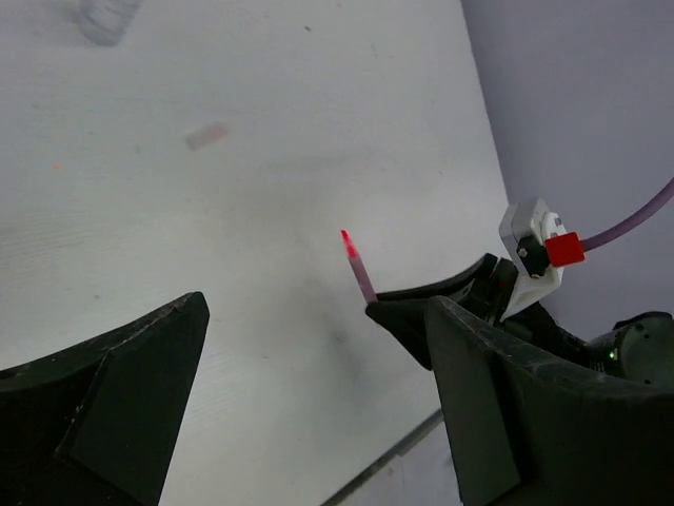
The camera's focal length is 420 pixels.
[INFO] point (337, 453) distance from viewpoint: 415 mm.
[INFO] viewer distance to point (552, 478): 67 mm.
[INFO] direct distance point (77, 206)–point (552, 478): 319 mm.
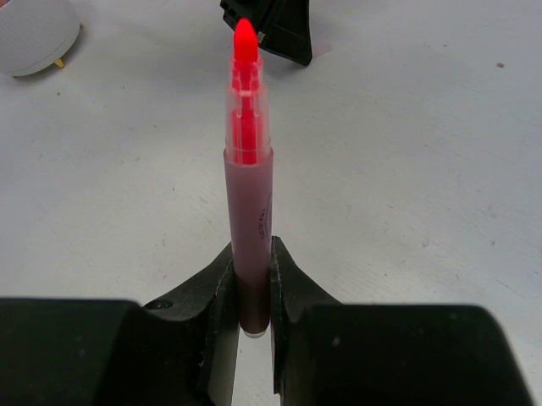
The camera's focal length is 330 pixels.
[INFO] point (69, 172) distance from viewpoint: 380 mm.
[INFO] viewer distance to point (163, 155): 358 mm.
[INFO] direct distance point (69, 172)–point (163, 155): 119 mm.
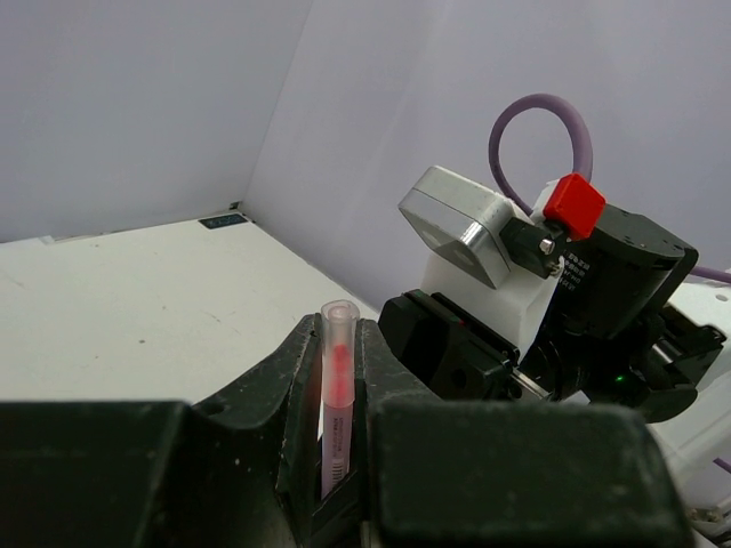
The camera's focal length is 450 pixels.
[INFO] point (102, 71) distance from viewpoint: 576 mm.
[INFO] viewer distance to point (37, 51): 504 mm.
[INFO] direct distance point (102, 71)–point (192, 288): 311 mm.
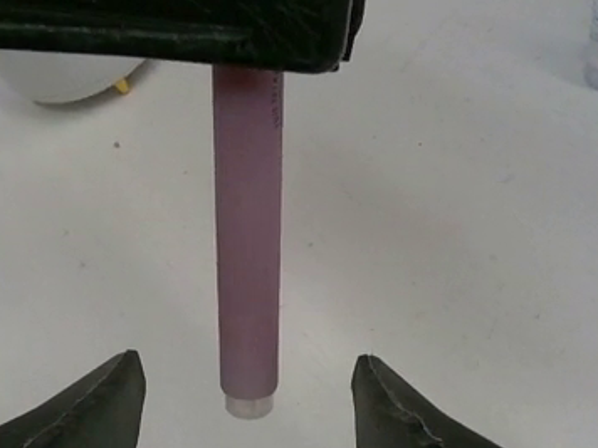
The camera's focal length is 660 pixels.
[INFO] point (88, 51) distance from viewpoint: 90 mm.
[INFO] viewer distance to point (81, 388): 116 mm.
[INFO] direct distance point (81, 388)–point (190, 369): 254 mm.
